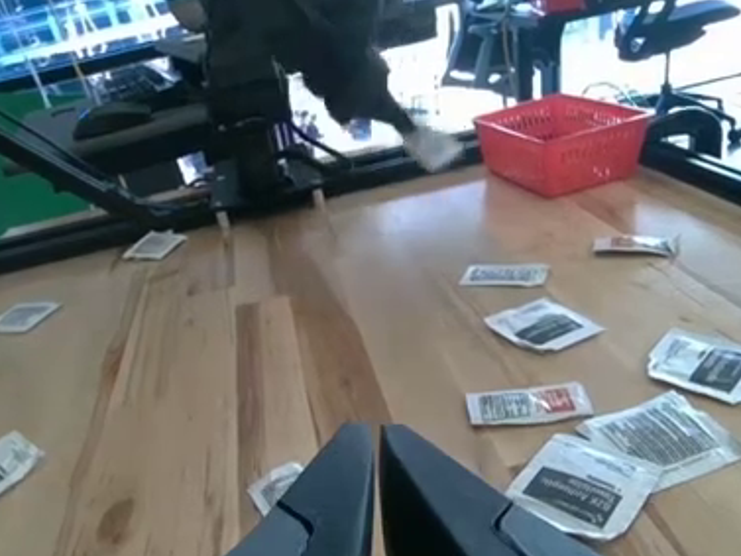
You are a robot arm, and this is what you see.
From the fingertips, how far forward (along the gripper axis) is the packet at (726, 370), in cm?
21.2
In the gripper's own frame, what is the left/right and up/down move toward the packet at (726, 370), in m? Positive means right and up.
[+0.202, -0.077]
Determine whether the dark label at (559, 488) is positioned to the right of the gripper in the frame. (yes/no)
Yes
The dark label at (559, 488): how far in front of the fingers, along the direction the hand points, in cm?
14.8
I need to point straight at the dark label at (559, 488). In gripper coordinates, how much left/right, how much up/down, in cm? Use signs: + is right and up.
[+9.5, -10.7]
